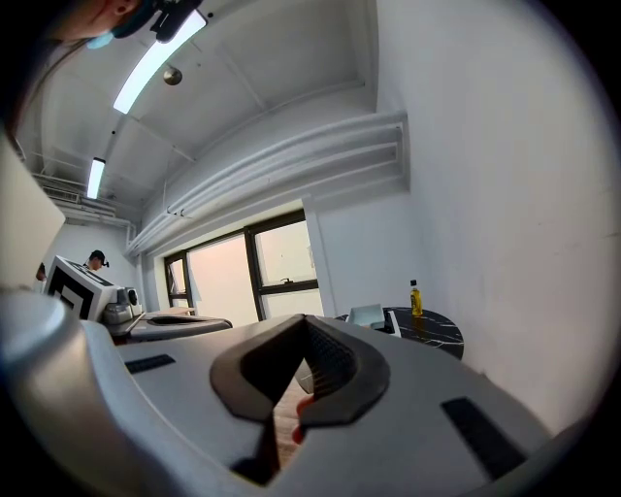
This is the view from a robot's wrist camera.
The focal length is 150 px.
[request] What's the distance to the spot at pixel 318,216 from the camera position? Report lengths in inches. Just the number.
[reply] 57.9
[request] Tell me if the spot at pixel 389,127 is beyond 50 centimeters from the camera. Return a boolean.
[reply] True
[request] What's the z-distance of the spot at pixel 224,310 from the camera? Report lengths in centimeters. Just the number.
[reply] 217.9
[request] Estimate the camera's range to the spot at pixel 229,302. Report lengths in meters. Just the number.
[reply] 2.146
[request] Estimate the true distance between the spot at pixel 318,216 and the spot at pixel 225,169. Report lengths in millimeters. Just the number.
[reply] 1008
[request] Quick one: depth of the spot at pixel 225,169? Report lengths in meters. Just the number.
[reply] 1.160
